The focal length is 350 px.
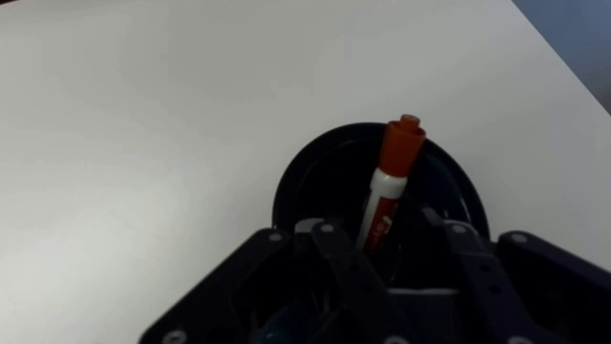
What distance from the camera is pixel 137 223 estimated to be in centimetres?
23.0

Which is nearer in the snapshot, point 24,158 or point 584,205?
point 24,158

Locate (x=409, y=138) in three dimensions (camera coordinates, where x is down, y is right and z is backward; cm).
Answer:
(-1.6, 4.7, -16.0)

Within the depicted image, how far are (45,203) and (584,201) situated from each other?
401mm

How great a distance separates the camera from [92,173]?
237 mm

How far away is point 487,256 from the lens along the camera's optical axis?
0.104 meters

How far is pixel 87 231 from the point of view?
22.4cm

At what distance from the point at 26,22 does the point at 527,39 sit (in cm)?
43.2

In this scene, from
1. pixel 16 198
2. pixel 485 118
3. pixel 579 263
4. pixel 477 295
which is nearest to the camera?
pixel 477 295

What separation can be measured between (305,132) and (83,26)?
0.192 metres

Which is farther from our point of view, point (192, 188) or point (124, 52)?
point (124, 52)

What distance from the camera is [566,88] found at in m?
0.324

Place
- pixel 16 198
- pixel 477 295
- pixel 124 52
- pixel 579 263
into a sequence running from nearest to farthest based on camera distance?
pixel 477 295 < pixel 579 263 < pixel 16 198 < pixel 124 52

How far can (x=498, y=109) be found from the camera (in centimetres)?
30.5

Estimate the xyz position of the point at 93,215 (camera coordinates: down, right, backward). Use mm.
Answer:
(27, -139, -228)

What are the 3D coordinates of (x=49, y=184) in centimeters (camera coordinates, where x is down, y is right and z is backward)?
(0.7, -16.9, -23.1)

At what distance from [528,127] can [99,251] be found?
34.4 cm

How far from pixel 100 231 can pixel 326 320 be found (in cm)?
19.5

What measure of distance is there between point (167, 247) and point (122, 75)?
0.447 ft

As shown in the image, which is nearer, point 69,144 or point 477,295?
point 477,295

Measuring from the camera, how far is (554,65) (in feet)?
1.087

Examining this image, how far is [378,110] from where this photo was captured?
28.6 centimetres

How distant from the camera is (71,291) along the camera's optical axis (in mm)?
212
